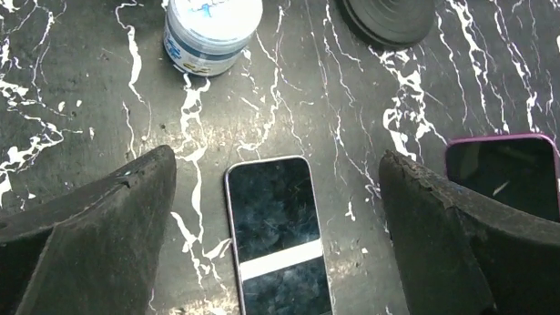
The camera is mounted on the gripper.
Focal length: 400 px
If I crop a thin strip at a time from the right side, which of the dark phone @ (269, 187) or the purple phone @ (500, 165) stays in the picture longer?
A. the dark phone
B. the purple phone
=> A
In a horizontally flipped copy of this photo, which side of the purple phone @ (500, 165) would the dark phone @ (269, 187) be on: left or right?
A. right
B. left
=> A
